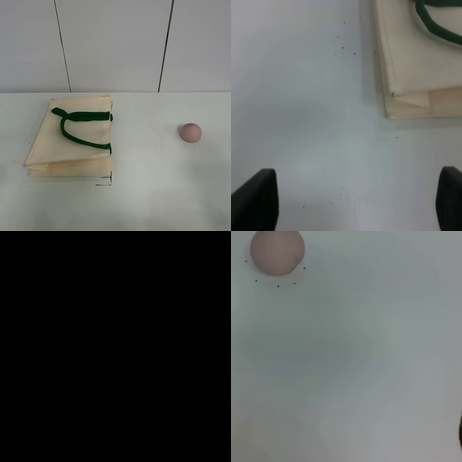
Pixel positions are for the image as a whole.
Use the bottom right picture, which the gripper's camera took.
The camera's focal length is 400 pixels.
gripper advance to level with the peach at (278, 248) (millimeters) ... 362
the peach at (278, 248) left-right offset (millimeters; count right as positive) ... -23
